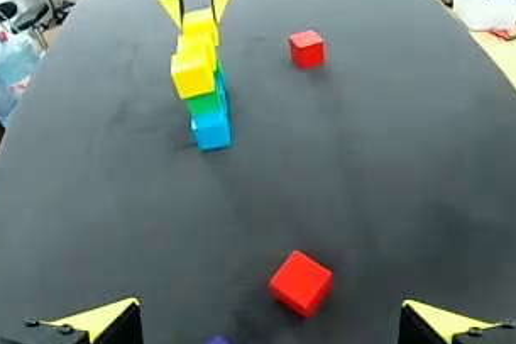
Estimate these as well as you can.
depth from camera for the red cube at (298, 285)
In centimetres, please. Its depth is about 22.4 cm.
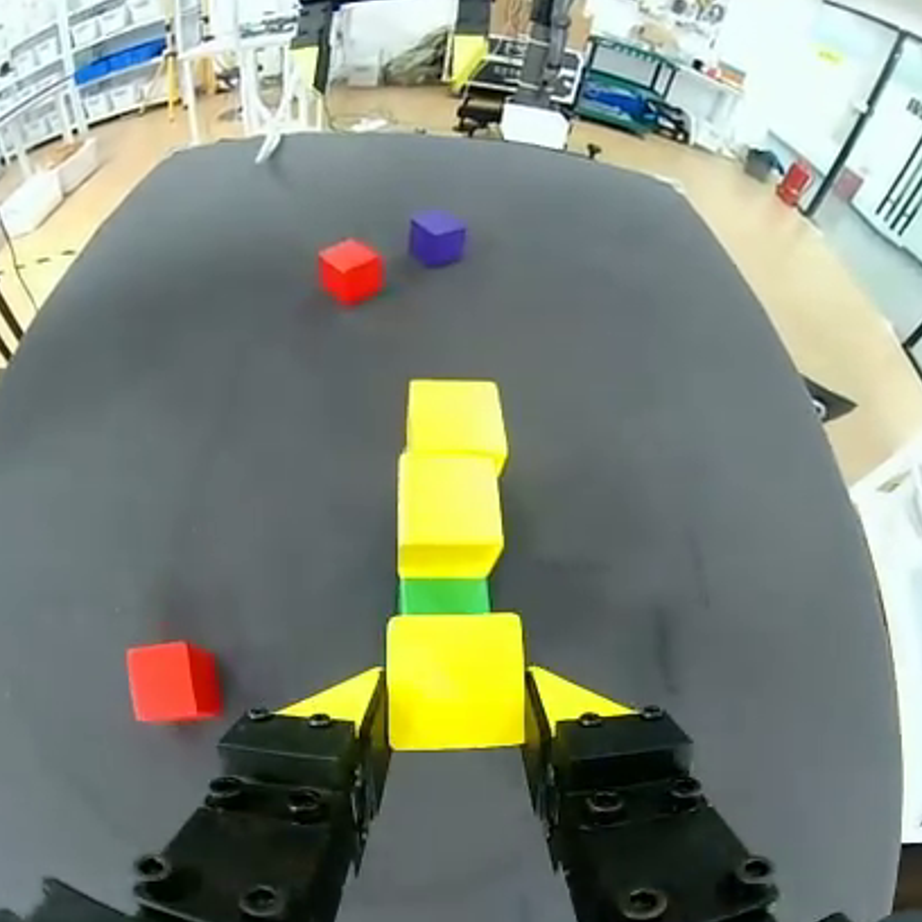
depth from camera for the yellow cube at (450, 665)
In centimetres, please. Its depth is about 10.9 cm.
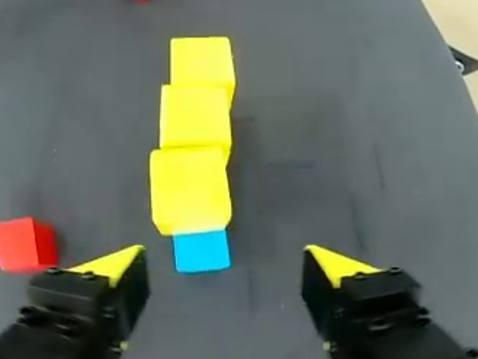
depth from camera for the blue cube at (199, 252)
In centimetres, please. Its depth is about 15.7 cm.
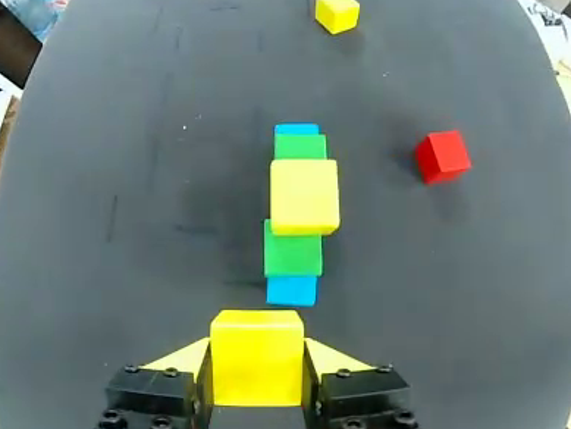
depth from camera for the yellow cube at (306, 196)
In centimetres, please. Its depth is about 13.7 cm.
